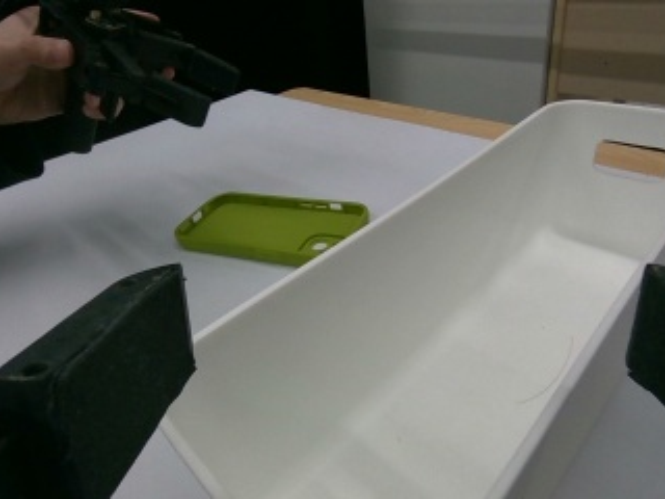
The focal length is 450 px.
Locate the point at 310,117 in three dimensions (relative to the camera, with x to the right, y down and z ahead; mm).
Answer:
(-28, -177, 608)

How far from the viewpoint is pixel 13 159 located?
36.6cm

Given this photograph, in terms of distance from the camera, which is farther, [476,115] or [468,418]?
[476,115]

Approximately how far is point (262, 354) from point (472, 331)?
13.2 centimetres

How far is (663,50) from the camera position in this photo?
113.6 cm

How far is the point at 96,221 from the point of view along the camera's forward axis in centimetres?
44.3

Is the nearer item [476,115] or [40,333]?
[40,333]

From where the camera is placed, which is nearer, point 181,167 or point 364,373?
point 364,373

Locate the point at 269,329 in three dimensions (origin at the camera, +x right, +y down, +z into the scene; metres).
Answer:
(-0.022, 0.029, 0.164)

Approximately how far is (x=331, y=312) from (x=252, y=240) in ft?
0.643

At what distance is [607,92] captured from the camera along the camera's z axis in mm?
1291

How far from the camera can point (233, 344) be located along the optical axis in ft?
0.509

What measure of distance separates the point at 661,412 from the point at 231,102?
68.6 cm

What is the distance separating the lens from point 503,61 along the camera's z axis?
4.620 feet

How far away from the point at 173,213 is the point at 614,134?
362 mm

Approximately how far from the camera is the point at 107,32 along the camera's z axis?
0.327 meters

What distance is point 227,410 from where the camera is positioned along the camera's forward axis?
0.530ft

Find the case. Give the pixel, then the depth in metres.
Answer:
(260, 223), 0.386 metres
